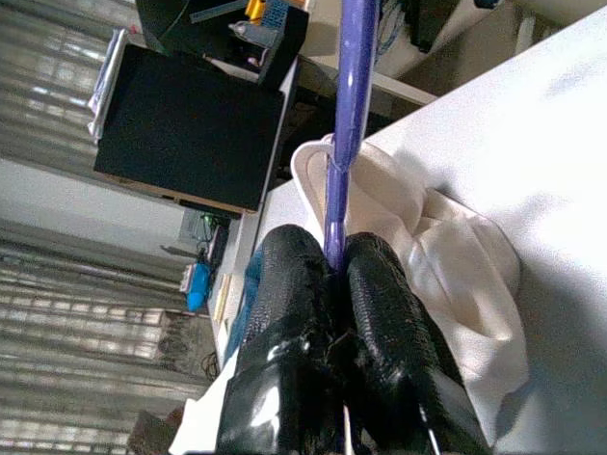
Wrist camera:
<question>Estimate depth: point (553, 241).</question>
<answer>6.0 in</answer>
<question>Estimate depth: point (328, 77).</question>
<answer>36.2 in</answer>
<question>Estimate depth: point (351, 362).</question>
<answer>2.5 in</answer>
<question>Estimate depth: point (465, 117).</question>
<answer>8.8 in</answer>
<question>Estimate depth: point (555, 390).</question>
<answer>5.5 in</answer>
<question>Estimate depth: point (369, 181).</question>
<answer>8.3 in</answer>
